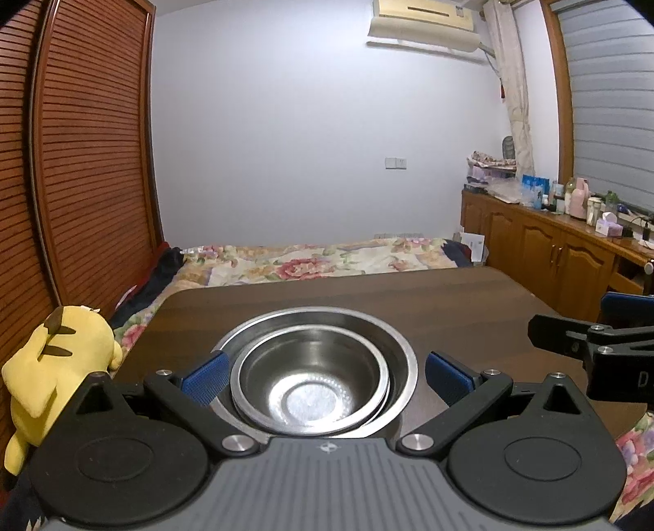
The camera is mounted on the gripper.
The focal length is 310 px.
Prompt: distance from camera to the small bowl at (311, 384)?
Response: 286 mm

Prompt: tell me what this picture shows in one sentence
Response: a robot gripper's view of a bedroom, with nested metal bowls on a brown table, a floral-covered bed behind it, a yellow plush toy on the left and wooden cabinets on the right.

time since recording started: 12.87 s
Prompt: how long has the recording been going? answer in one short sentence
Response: it's been going for 12.87 s.

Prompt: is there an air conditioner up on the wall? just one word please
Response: yes

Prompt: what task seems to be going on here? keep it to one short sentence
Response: the gripper seems to be stacking or unstacking metal bowls on the table.

